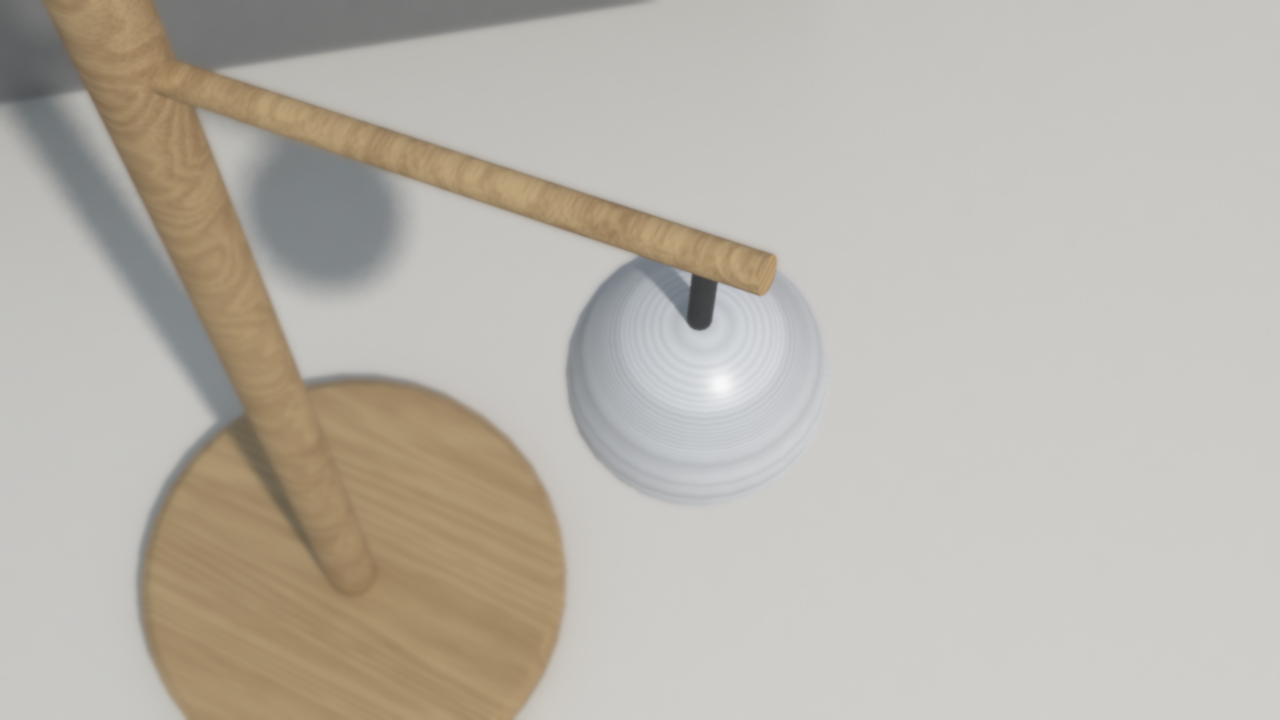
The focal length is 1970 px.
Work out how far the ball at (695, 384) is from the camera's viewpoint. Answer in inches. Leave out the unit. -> 10.3
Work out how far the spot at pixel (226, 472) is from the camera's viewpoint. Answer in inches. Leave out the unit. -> 21.5
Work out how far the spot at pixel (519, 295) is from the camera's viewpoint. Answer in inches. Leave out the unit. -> 22.9
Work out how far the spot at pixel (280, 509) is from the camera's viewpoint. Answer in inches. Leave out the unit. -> 21.4
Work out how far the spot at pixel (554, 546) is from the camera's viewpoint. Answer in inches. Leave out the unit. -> 21.3
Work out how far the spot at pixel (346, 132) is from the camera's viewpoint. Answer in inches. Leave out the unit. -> 10.2
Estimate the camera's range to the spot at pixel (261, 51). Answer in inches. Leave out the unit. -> 23.7
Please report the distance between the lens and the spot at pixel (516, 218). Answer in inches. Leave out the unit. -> 23.3
